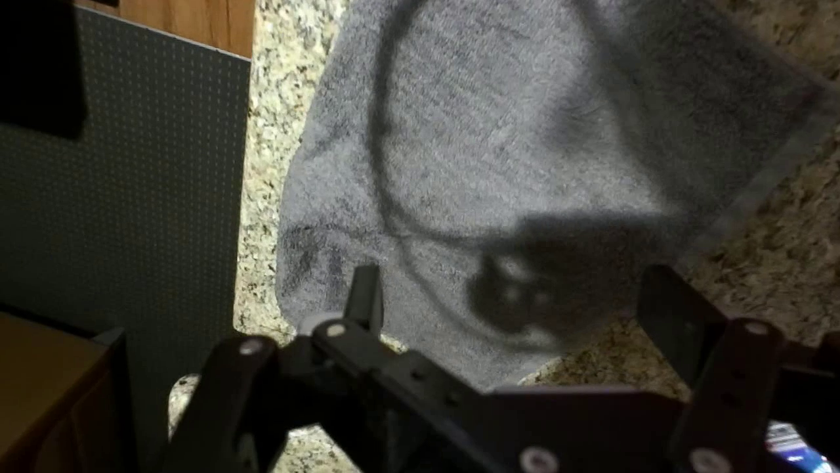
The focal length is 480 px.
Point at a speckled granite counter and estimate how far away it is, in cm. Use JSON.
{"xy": [269, 151], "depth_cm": 40.7}
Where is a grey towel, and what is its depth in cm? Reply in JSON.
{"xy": [499, 131], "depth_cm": 36.4}
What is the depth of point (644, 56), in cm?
32.5
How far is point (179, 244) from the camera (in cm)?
155.9
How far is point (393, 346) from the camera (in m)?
0.500
